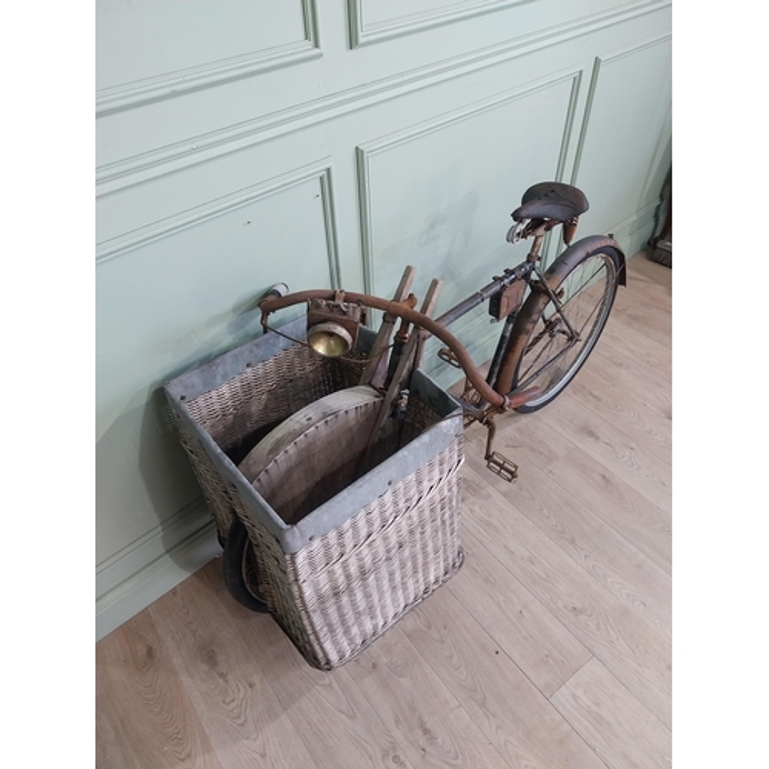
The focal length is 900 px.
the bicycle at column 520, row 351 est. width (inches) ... 22
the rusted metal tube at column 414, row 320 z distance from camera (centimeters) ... 177
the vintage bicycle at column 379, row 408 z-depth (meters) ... 1.94
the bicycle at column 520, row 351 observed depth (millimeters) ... 2297
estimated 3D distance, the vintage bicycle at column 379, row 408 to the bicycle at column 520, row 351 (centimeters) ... 53
